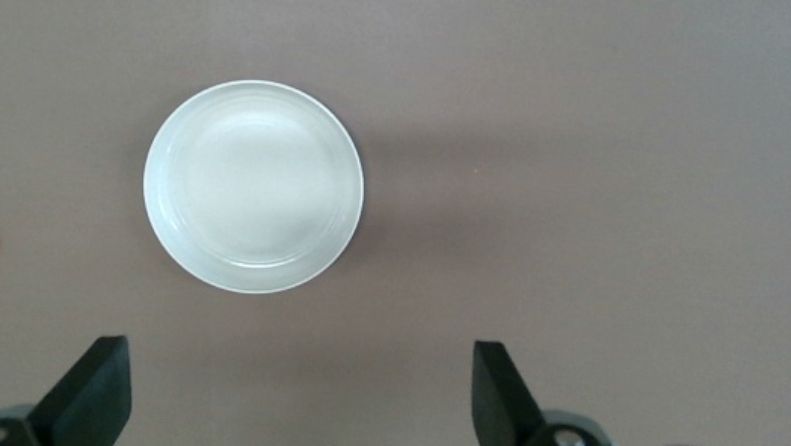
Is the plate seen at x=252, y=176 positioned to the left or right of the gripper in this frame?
Left.

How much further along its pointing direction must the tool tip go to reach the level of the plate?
38.4cm.

